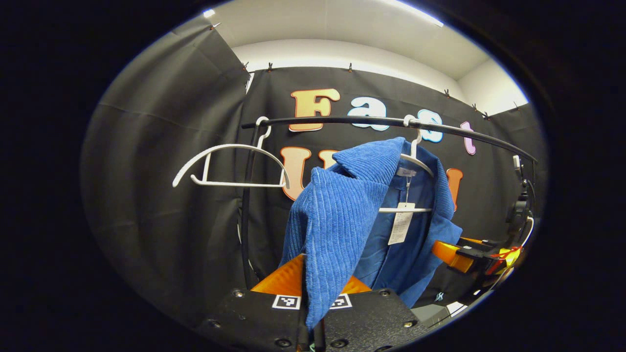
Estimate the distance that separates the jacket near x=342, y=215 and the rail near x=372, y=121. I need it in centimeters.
24
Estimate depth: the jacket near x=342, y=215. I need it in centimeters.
10
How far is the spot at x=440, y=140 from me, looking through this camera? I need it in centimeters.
65
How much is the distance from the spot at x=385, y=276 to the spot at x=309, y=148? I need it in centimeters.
66
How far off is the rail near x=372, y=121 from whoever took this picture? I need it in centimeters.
27
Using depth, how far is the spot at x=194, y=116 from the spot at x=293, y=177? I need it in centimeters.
58
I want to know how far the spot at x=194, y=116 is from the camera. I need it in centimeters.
49
